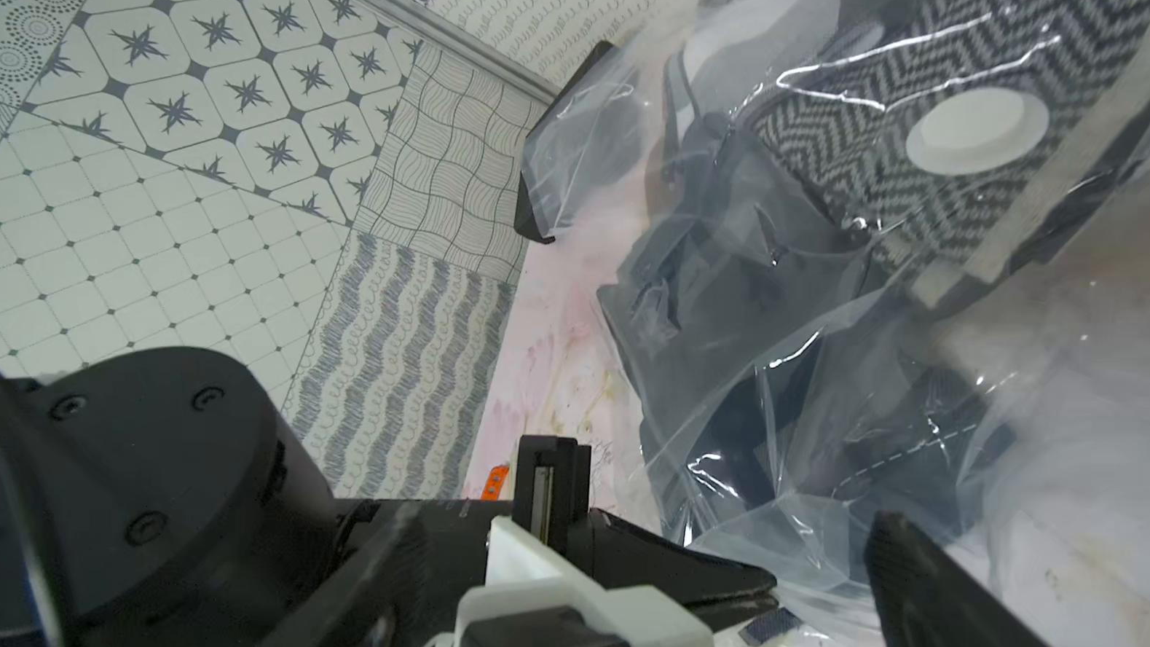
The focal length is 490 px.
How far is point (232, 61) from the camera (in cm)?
65.1
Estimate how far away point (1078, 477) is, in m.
0.214
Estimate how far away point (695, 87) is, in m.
0.439
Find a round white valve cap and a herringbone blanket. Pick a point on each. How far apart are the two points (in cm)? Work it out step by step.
Round white valve cap: at (979, 136), depth ≈ 23.4 cm
Herringbone blanket: at (971, 37), depth ≈ 25.2 cm
Difference across the image ≈ 5.2 cm
Depth difference = 25.2 - 23.4 = 1.8 cm
Distance = √(difference across the image² + depth difference²) = √(5.2² + 1.8²) = 5.5 cm
